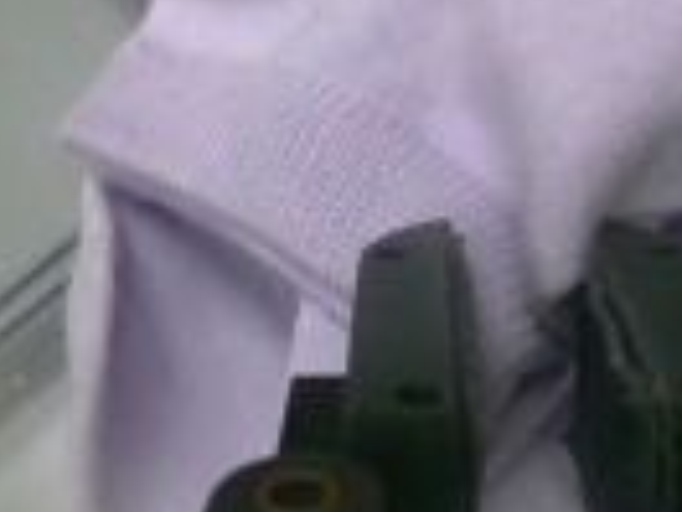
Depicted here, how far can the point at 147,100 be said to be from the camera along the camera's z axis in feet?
0.364

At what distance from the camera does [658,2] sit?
92 millimetres

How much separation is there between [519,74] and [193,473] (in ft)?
0.163

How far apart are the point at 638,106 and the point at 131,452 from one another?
5.9 cm

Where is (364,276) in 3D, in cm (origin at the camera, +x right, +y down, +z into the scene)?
(0.2, 0.2, 9.0)

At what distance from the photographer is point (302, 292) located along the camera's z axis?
0.335ft

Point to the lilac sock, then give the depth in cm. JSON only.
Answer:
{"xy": [674, 38], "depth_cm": 9.1}

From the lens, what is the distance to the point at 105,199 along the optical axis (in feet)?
0.370

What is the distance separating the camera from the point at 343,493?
0.067 metres

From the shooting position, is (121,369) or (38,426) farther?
(38,426)

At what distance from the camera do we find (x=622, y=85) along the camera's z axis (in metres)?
0.092

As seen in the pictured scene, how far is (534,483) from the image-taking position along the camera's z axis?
107 millimetres

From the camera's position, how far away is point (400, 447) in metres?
0.072

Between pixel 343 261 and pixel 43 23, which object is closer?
pixel 343 261

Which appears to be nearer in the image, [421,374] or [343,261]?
[421,374]

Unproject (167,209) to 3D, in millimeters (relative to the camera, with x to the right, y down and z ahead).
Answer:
(-17, -5, 111)
